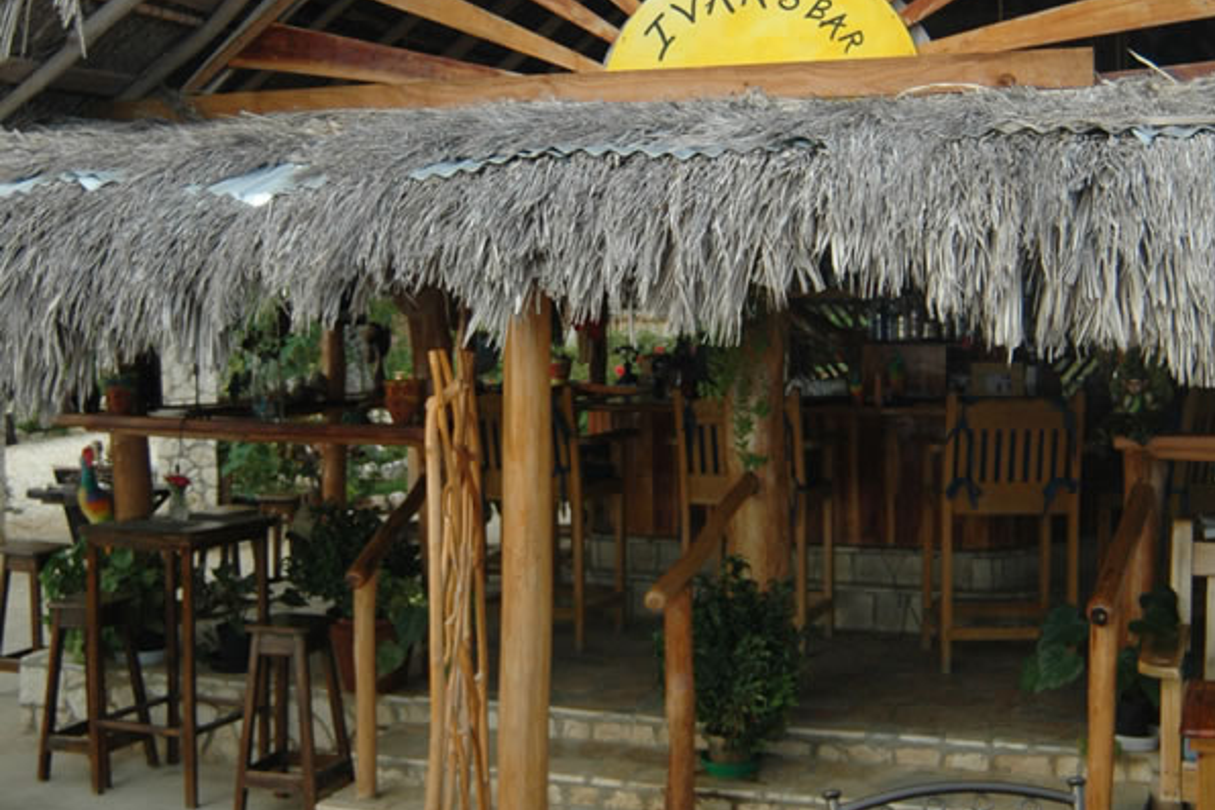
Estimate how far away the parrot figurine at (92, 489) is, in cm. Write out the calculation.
Endpoints: (83, 447), (105, 522)
Real span ≈ 34.4 cm
Apparent span = √((105 - 83)² + (522 - 447)²) = 78 px
Focal length ≈ 1530 px
Distance = focal length × real span / apparent span = 1530 × 34.4 / 78 = 674.8 cm
